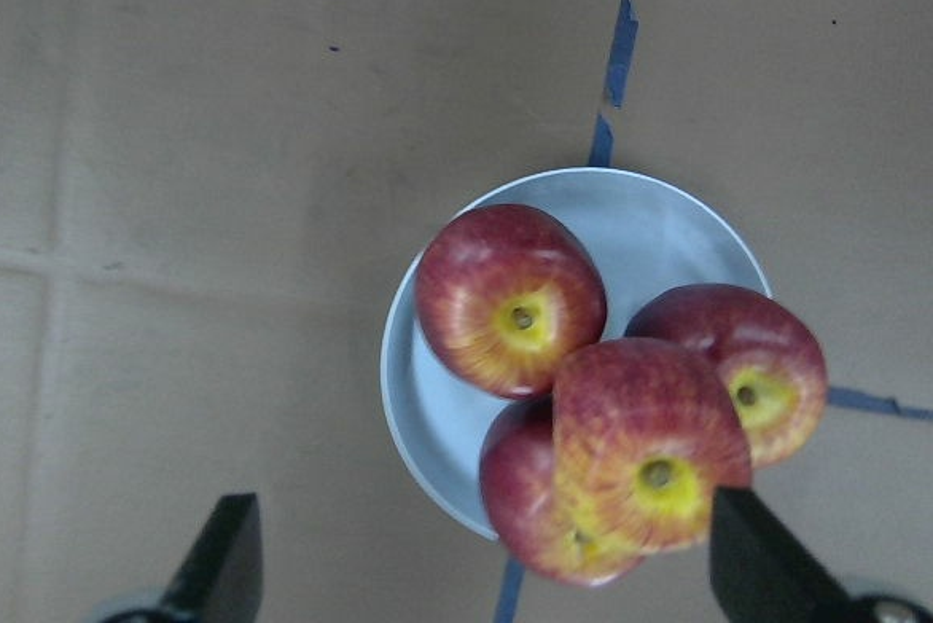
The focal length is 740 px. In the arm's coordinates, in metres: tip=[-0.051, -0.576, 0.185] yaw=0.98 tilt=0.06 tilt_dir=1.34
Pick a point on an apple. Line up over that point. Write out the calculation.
Apple: at (510, 295)
Spot straight below the gripper: (442, 369)
Offset right in the picture ≈ 0.025 m
Offset up in the picture ≈ 0.029 m
Picture right, in the arm's axes = (cos(yaw), sin(yaw)) = (cos(0.98), sin(0.98)) = (0.557, 0.830)
Picture up, in the arm's axes = (-sin(yaw), cos(yaw)) = (-0.830, 0.557)
Move = offset right · picture right + offset up · picture up = 0.025 · (0.557, 0.830) + 0.029 · (-0.830, 0.557) = (-0.010, 0.037) m
Goal = tip + move = (-0.051, -0.576) + (-0.010, 0.037) = (-0.061, -0.539) m
Distance to move = √((-0.010)² + 0.037²) = 0.038 m
Lined up to begin with (within 0.02 m)? 0.038 ≥ 0.02, so no
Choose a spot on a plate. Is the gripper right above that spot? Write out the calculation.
Plate: at (651, 236)
Spot straight below the gripper: (442, 369)
Offset right in the picture ≈ 0.100 m
Offset up in the picture ≈ 0.044 m
Picture right, in the arm's axes = (cos(yaw), sin(yaw)) = (cos(0.98), sin(0.98)) = (0.557, 0.830)
Picture up, in the arm's axes = (-sin(yaw), cos(yaw)) = (-0.830, 0.557)
Move = offset right · picture right + offset up · picture up = 0.100 · (0.557, 0.830) + 0.044 · (-0.830, 0.557) = (0.019, 0.108) m
Goal = tip + move = (-0.051, -0.576) + (0.019, 0.108) = (-0.032, -0.468) m
Distance to move = √(0.019² + 0.108²) = 0.110 m
Lined up (within 0.02 m)? 0.110 ≥ 0.02, so no
